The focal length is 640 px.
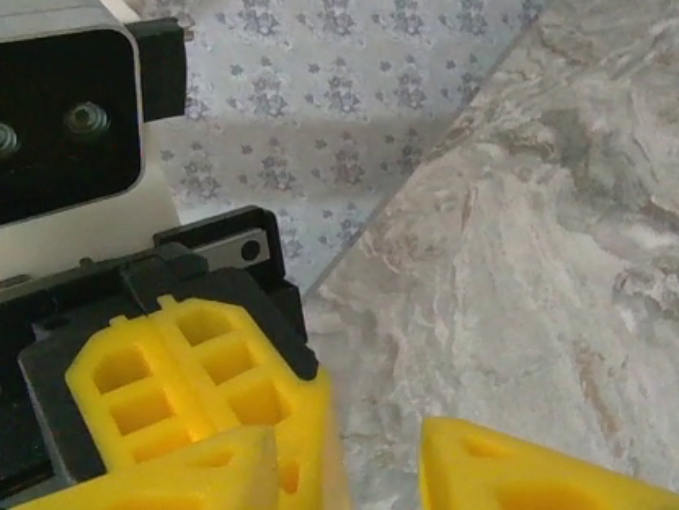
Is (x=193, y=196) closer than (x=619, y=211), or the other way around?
(x=619, y=211)

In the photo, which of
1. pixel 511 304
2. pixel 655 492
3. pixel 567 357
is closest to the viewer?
pixel 655 492

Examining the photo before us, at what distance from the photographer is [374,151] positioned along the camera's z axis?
75.8 centimetres

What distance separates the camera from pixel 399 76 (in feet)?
2.405

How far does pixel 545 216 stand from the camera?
531 millimetres

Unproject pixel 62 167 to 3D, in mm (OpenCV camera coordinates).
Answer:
(-61, -19, 140)

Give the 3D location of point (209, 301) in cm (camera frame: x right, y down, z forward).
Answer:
(-2.9, 1.0, 14.4)

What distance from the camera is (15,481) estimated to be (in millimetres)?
153

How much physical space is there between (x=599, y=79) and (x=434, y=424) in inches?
22.11

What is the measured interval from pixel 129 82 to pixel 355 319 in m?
0.519

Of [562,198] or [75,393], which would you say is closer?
[75,393]

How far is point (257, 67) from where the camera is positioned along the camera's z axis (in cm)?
66.9

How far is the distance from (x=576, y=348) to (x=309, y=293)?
0.356 metres

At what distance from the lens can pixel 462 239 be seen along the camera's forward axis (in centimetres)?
59.1

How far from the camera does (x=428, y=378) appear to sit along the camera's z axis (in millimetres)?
531

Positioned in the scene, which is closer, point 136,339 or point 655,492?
point 655,492

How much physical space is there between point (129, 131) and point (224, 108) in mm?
550

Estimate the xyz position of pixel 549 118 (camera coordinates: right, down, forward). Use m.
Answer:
(0.198, -0.129, 0.593)

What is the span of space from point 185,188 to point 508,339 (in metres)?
0.381

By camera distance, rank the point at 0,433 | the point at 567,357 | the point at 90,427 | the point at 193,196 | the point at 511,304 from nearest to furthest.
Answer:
1. the point at 90,427
2. the point at 0,433
3. the point at 567,357
4. the point at 511,304
5. the point at 193,196

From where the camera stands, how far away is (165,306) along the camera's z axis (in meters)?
0.142

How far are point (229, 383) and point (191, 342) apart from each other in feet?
0.058

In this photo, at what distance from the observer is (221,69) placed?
656 millimetres
